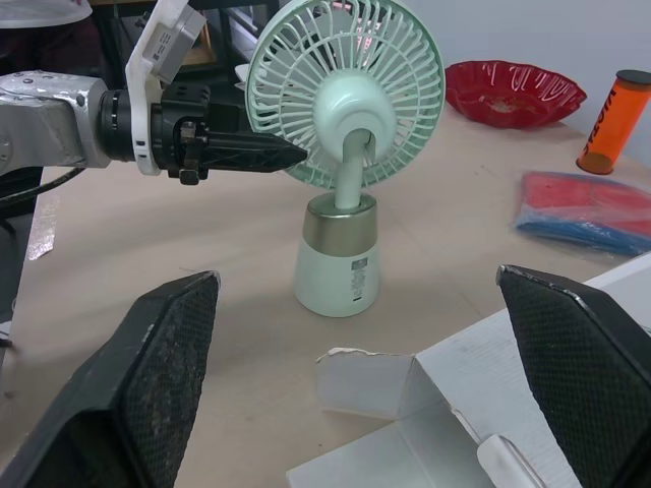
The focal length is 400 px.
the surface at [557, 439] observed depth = 0.077 meters
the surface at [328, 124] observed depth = 0.239 meters
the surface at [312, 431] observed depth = 0.273 meters
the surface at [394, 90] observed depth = 0.264 meters
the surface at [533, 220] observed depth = 0.408 meters
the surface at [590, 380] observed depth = 0.068 meters
